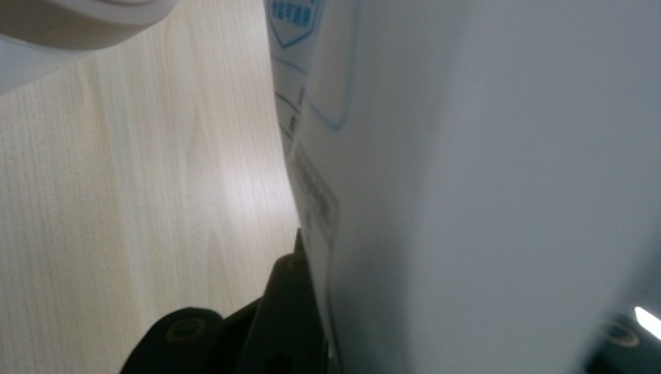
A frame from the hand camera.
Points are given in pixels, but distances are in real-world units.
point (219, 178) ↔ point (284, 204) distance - 8 centimeters
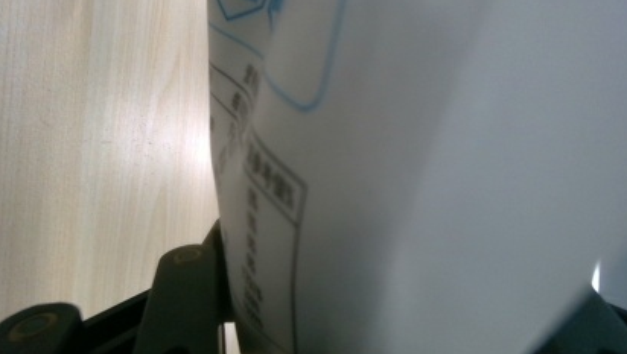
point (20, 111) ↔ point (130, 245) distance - 8 centimeters
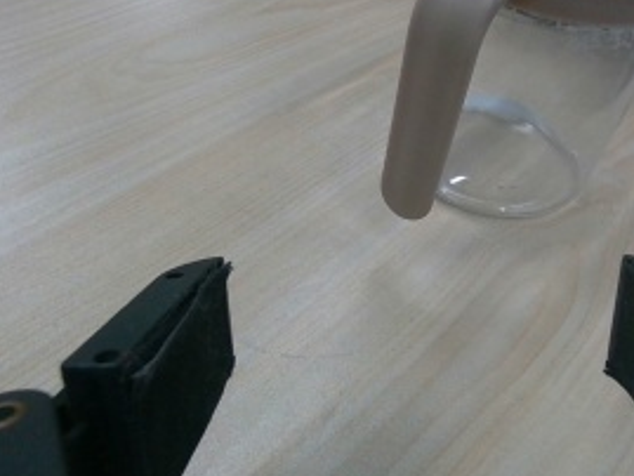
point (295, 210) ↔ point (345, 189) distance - 2 centimeters
